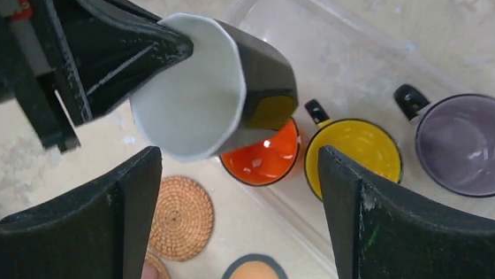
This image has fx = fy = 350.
Question: Which half, bottom or top, does the mauve-grey mug at 467,136 occupy after the frame is given a three-quarter turn clockwise?
Options: top | bottom
Answer: top

Question: Which side of the mauve-grey mug at 467,136, right or left in the image, would need padding to protect it from a sideways knock against the yellow mug at 361,139?
Options: right | left
Answer: left

